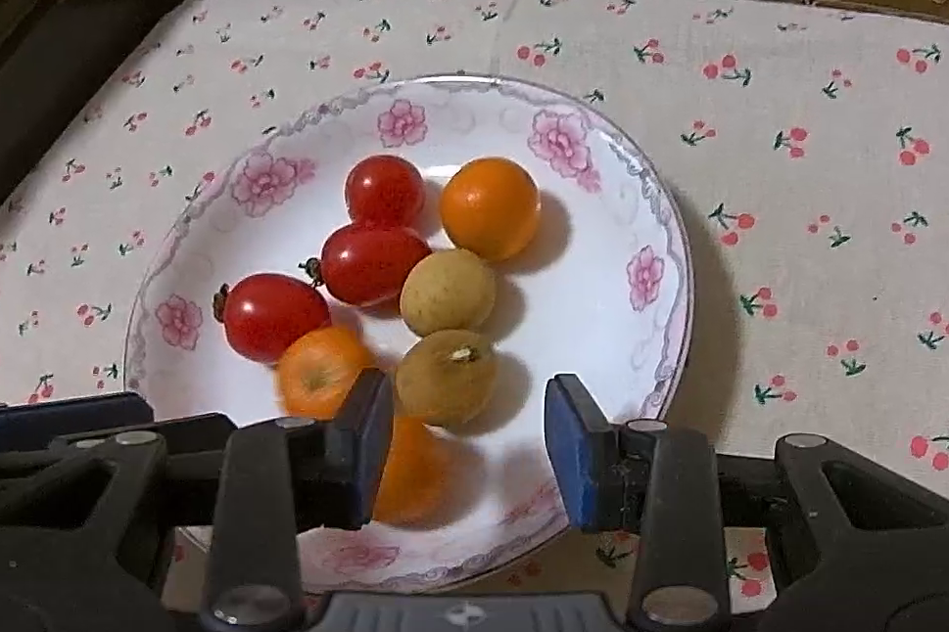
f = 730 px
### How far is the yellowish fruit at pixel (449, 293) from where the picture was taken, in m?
about 0.217 m

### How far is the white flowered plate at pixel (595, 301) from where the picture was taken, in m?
about 0.223 m

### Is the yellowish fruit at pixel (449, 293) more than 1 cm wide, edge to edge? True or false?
true

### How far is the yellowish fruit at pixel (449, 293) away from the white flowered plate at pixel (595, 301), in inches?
about 1.8 in

